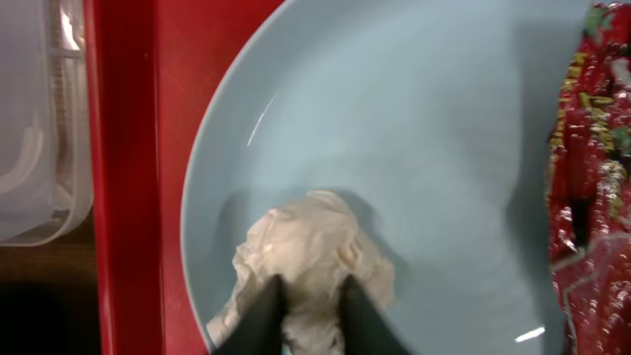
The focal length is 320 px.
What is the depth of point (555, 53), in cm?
9.6
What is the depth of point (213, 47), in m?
0.114
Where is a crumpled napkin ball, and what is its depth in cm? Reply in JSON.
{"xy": [311, 242], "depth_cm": 9.1}
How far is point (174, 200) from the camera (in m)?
0.124
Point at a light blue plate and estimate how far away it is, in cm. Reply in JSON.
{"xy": [414, 128], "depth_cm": 11.1}
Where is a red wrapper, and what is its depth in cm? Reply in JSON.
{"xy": [592, 148], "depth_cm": 9.3}
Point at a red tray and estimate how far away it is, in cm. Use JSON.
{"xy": [124, 177], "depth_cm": 11.3}
